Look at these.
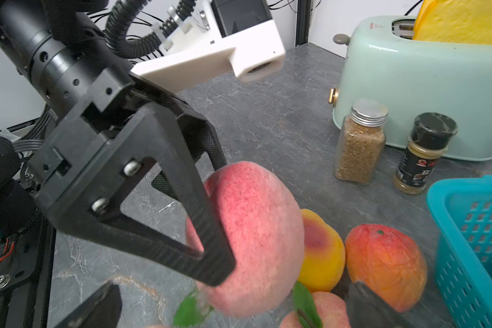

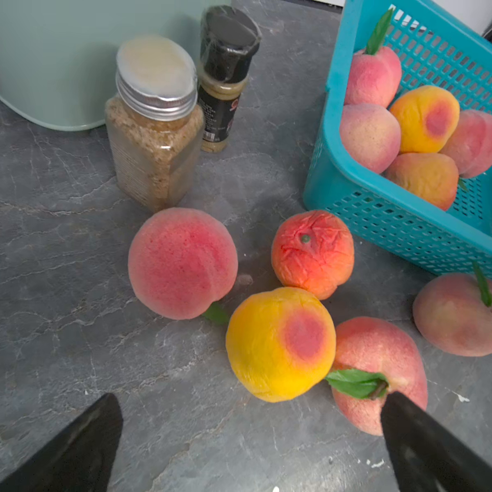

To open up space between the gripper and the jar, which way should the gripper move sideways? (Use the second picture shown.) Right
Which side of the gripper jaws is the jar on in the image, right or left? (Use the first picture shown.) Right
